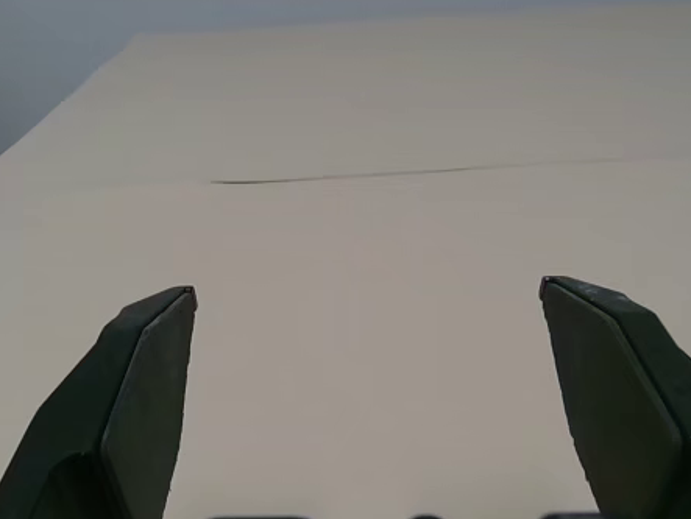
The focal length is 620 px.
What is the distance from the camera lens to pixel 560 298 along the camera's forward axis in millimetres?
114

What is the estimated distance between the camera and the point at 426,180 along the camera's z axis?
42.5 cm

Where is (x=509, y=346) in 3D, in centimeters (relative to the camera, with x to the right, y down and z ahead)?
(7.1, 3.8, 26.7)

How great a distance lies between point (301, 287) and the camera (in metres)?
0.31

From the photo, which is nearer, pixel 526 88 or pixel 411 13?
pixel 526 88

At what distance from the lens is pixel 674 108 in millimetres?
529

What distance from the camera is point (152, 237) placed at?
1.199 feet

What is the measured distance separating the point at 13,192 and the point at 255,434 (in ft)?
1.03

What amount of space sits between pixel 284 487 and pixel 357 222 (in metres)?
0.20

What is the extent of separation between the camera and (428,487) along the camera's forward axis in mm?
203

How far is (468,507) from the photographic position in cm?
19.6

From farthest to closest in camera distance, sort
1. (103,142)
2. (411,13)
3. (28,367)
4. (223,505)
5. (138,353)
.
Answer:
(411,13) → (103,142) → (28,367) → (223,505) → (138,353)

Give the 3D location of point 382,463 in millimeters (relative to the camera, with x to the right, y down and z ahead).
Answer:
(13, 72, 213)

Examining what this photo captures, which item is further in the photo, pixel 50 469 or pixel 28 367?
pixel 28 367

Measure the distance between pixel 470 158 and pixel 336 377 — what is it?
0.847 ft

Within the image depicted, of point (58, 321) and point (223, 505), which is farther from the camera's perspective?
point (58, 321)

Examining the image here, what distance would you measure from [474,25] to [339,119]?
0.43 m

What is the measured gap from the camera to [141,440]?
0.286 ft

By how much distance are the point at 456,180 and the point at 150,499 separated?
362mm

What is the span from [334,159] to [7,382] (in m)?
0.28

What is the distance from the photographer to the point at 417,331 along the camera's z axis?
278 mm

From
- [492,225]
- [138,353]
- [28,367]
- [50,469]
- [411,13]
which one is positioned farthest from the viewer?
[411,13]

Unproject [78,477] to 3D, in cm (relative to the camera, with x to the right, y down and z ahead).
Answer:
(-3.3, 2.7, 7.3)
